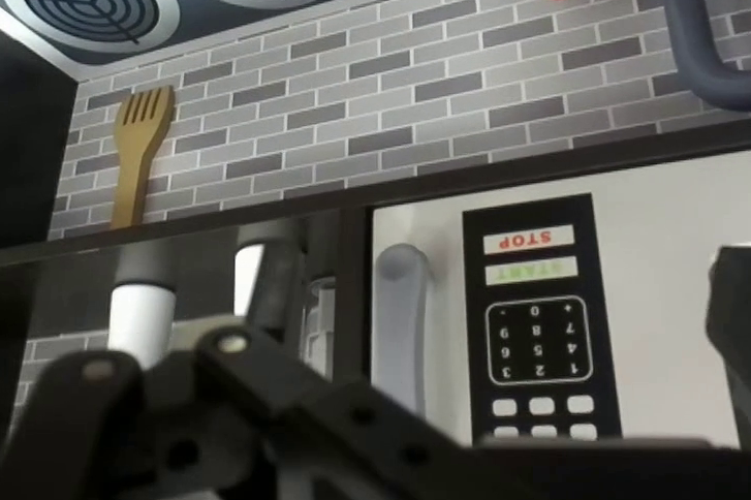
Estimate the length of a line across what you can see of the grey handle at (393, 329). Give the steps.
True size ≈ 1.9 cm
Opposite edges: (371, 328), (425, 331)
Size in pixels = √((425 - 371)² + (331 - 328)²) = 54 px
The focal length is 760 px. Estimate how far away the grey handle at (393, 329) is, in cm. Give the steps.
Depth = focal length × true size / size in pixels = 760 × 1.9 / 54 = 26.7 cm
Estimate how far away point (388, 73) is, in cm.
48.1
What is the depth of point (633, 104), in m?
0.404
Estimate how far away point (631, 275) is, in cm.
25.5
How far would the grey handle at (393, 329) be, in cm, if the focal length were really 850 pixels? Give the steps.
Depth = focal length × true size / size in pixels = 850 × 1.9 / 54 = 29.9 cm
